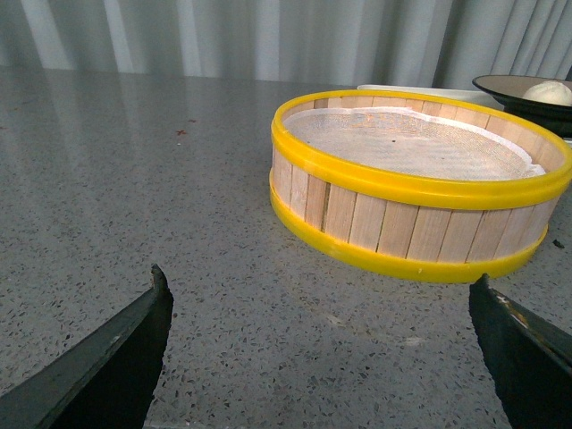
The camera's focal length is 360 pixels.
Depth-wise, along the approach, the cream-white pleated bun lies in front of the fingers by 0.34 meters.
Along the tool axis, the round wooden steamer basket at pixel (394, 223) sits beyond the tool tip by 0.10 meters.
Relative to my fingers, the cream-white pleated bun is on my right.
Aligning the TCP with the round wooden steamer basket requires a shift to the right.
